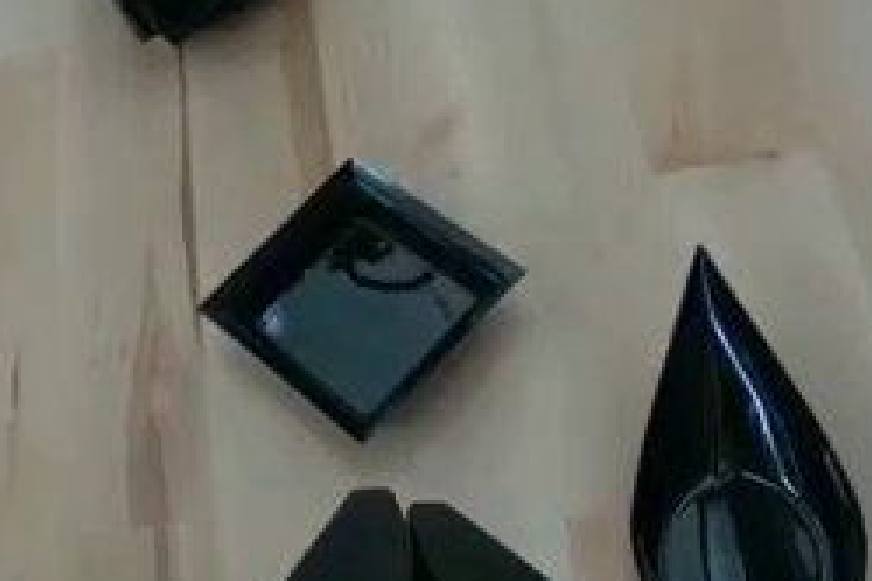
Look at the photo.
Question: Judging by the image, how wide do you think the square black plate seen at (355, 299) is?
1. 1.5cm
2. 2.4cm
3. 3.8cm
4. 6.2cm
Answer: 4

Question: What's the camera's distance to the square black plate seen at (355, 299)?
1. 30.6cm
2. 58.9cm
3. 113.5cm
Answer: 1

